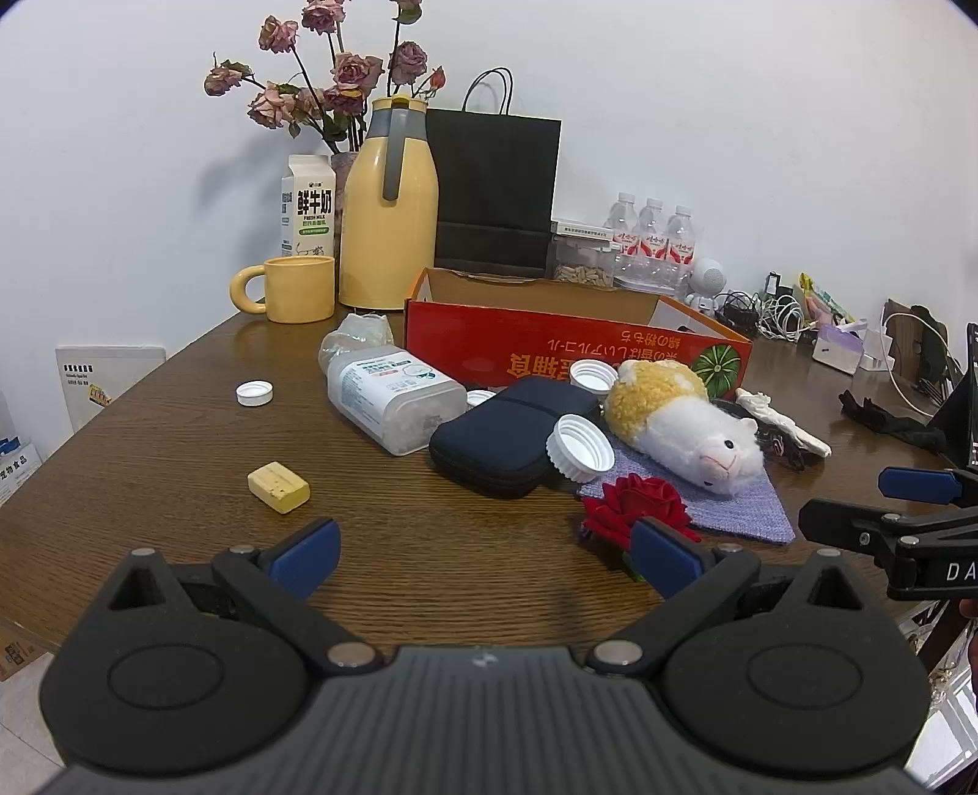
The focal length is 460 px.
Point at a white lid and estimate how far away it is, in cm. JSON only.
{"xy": [579, 451], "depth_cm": 25.1}
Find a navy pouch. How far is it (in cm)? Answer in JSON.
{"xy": [507, 433], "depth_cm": 27.1}
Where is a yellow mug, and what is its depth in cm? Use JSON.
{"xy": [293, 287], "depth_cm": 52.2}
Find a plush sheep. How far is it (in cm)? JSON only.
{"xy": [678, 421], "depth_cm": 26.8}
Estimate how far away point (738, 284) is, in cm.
90.5
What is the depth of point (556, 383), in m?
0.353
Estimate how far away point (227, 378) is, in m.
0.370
